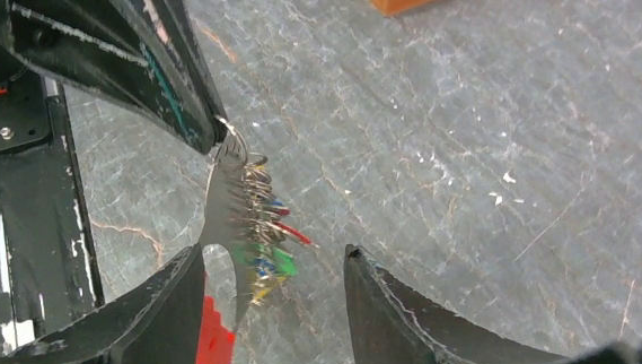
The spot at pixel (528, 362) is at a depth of 3 in.
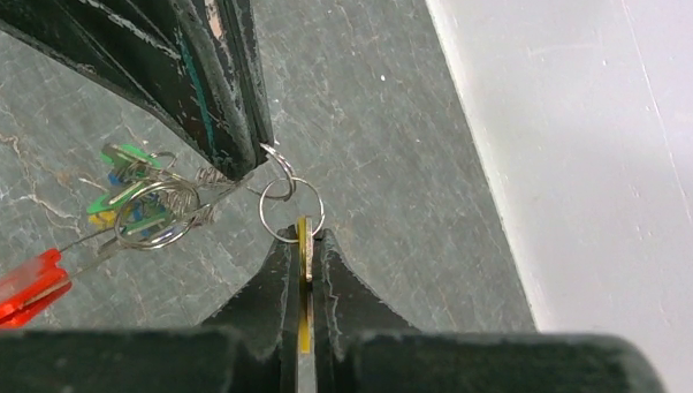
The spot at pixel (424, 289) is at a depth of 26 in.
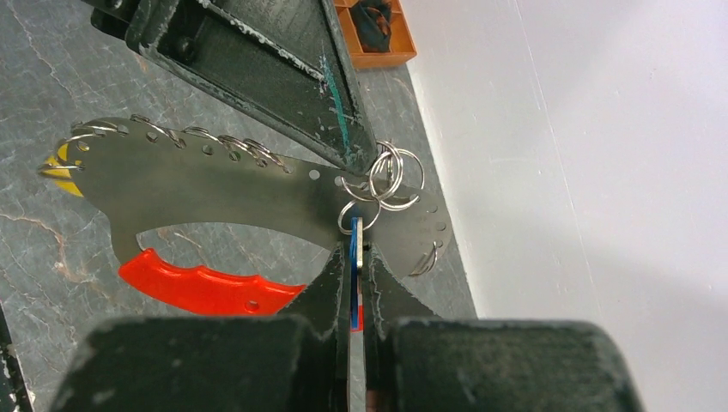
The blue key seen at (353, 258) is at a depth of 5 in.
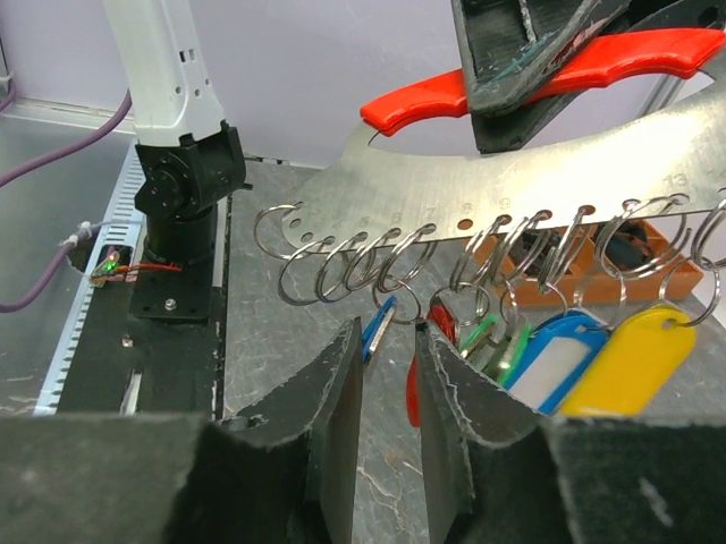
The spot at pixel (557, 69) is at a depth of 6 in.
